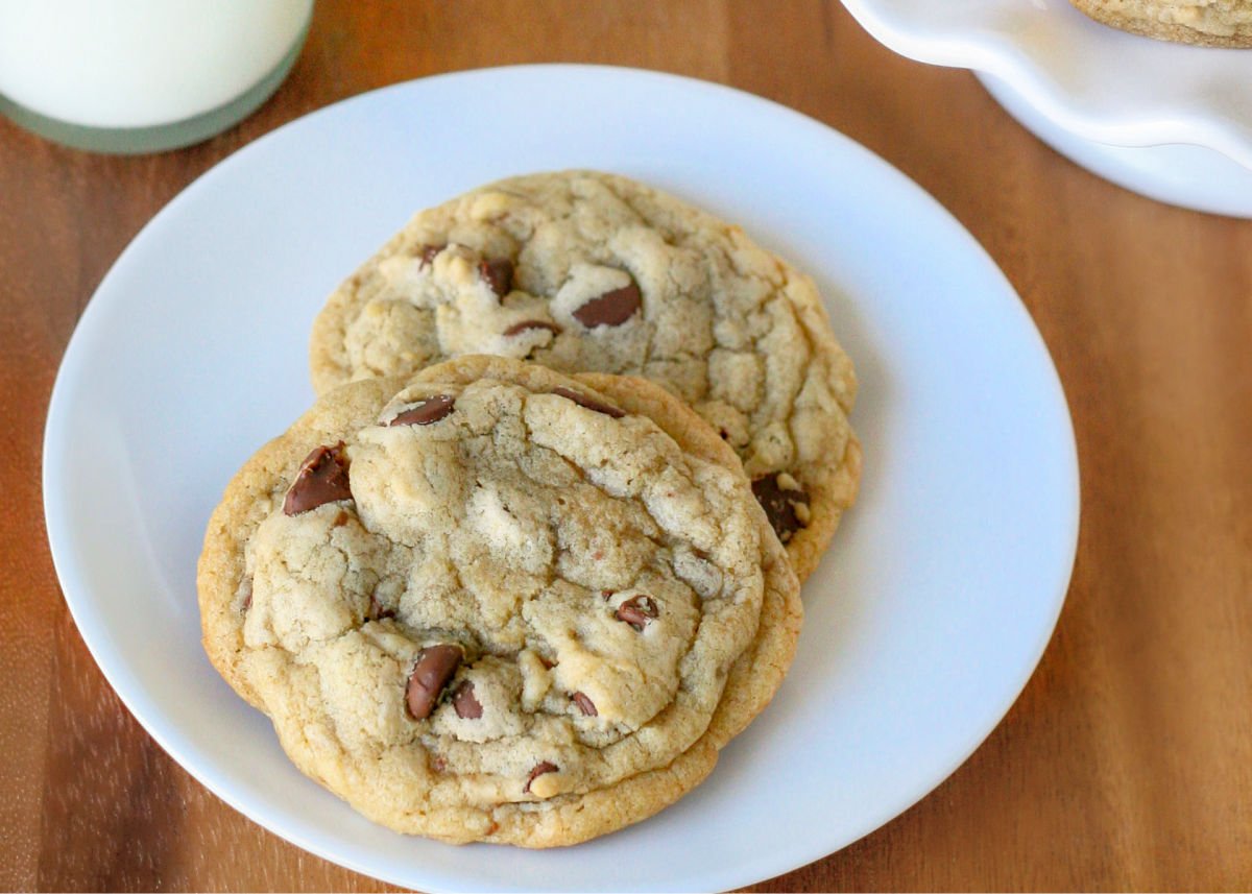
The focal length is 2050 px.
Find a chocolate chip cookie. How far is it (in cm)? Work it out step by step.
Location: (499, 598)
Opposite edges: (198, 577), (799, 623)
Apparent size = √((799 − 198)² + (623 − 577)²) = 603 px
Real size ≈ 9.5 cm
Depth = focal length × real size / apparent size = 2050 × 9.5 / 603 = 32.3 cm
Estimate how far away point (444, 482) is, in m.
0.33
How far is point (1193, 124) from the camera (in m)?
0.29
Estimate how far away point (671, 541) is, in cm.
33.3
